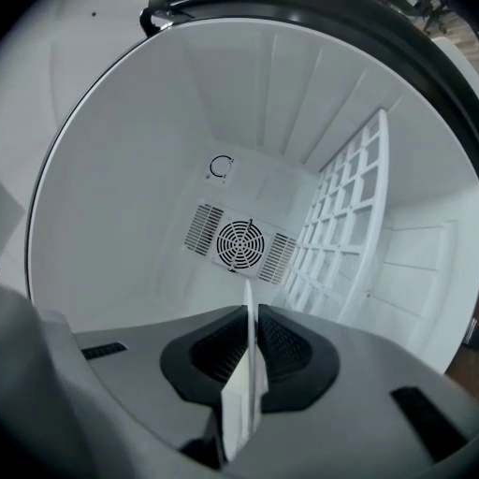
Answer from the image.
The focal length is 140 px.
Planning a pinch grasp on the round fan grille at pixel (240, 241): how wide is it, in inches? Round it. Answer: Something like 3 inches.
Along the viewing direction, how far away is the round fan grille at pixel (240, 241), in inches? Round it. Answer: 9 inches or so.
